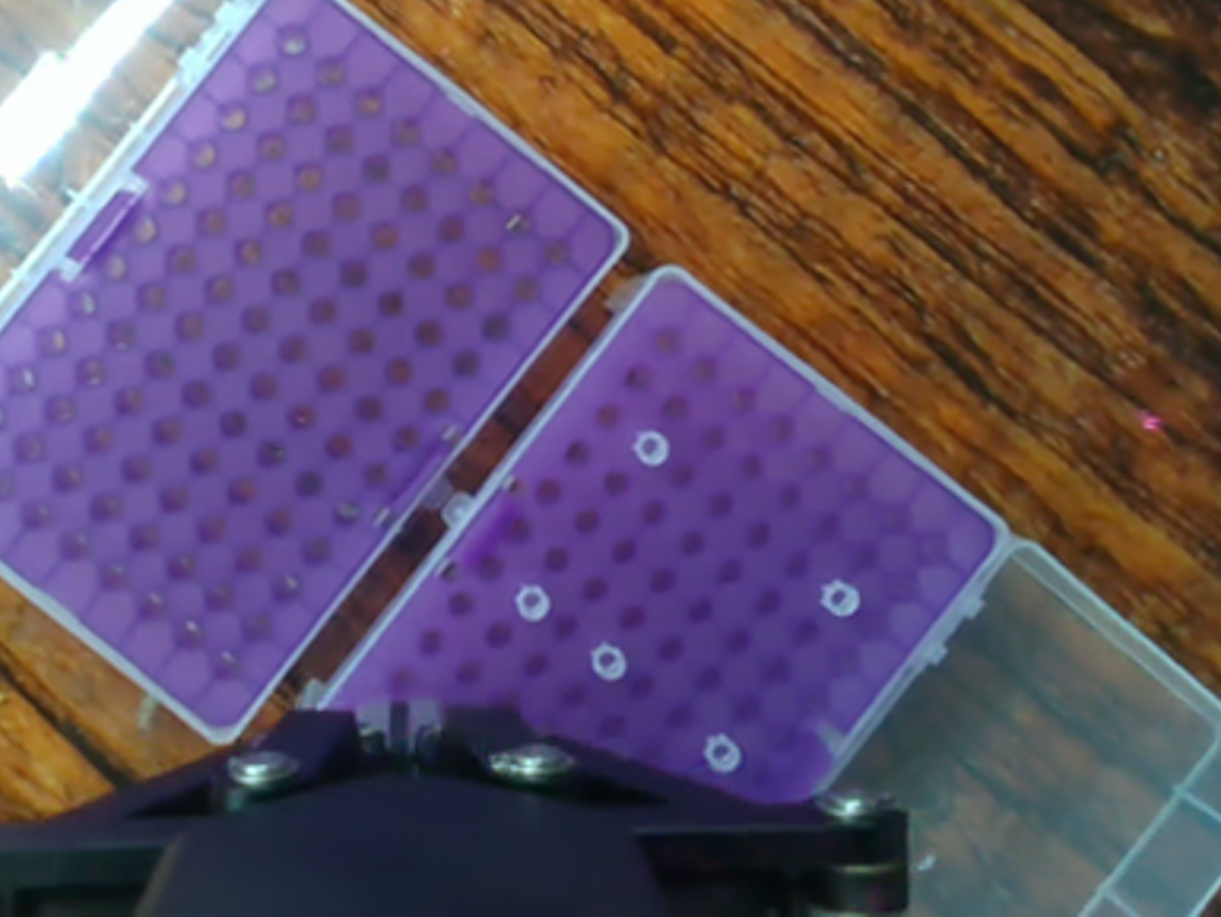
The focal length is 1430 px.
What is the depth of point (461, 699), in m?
0.26
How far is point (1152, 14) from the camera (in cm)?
31.3
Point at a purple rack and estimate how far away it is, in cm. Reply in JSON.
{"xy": [705, 579], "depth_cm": 26.5}
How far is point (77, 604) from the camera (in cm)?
26.4
